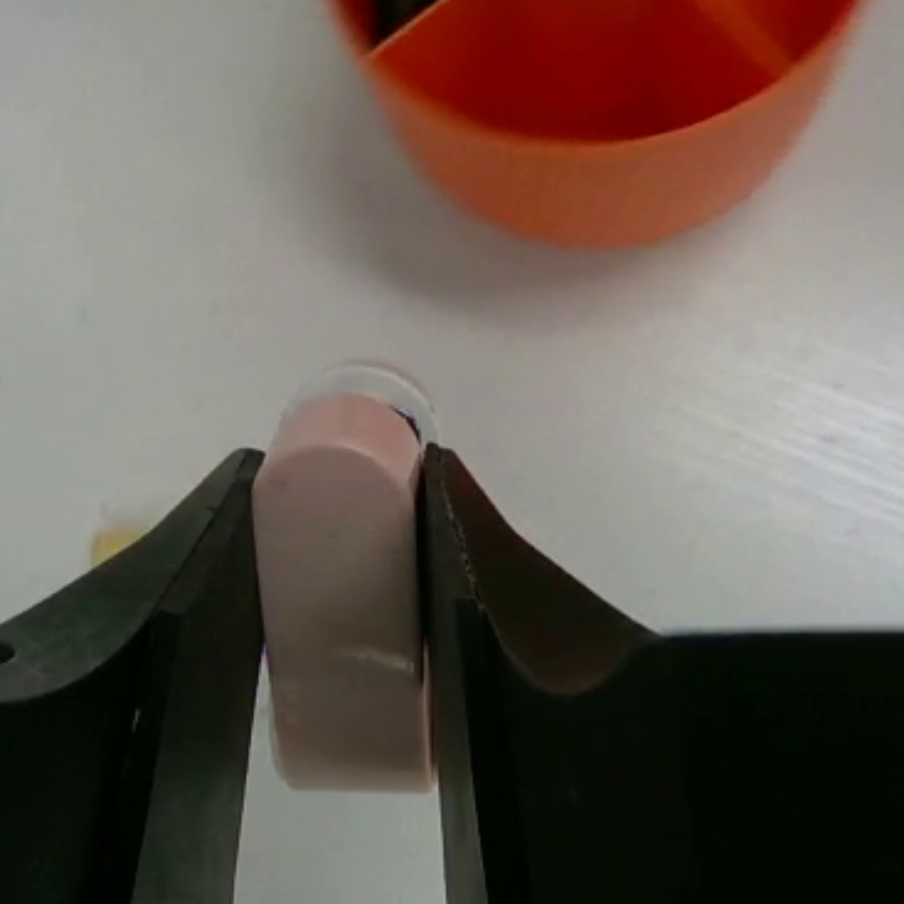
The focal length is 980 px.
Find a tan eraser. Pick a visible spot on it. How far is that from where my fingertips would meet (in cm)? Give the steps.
Where the fingertips would meet: pixel (347, 470), depth ≈ 14.9 cm
Tan eraser: pixel (341, 471), depth ≈ 12.6 cm
Ahead = object depth − fingertip depth = 12.6 − 14.9 = -2.3 cm
Right of the fingertips ≈ 0.0 cm
Down from the fingertips ≈ -0.3 cm
Total distance = √(ahead² + right² + down²) = √((-2.3)² + 0.0² + (-0.3)²) = 2.3 cm
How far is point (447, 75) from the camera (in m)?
0.266
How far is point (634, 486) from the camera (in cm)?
29.9
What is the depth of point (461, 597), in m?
0.088
